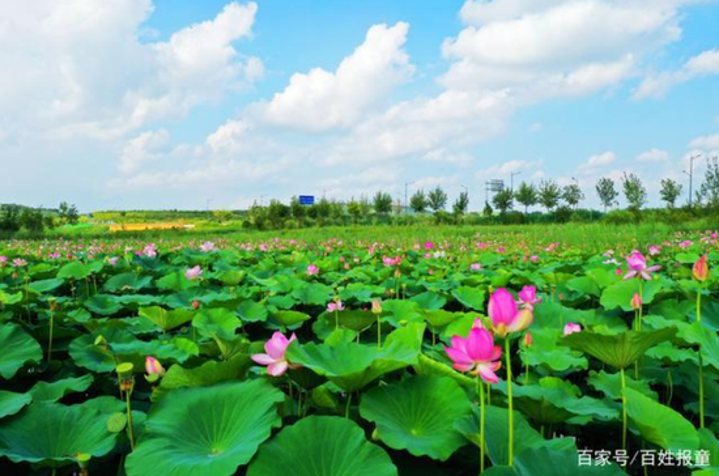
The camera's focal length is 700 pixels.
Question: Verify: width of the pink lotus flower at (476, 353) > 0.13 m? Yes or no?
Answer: Yes.

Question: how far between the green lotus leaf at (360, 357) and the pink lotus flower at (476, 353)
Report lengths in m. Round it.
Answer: Roughly 0.6 m in a straight line.

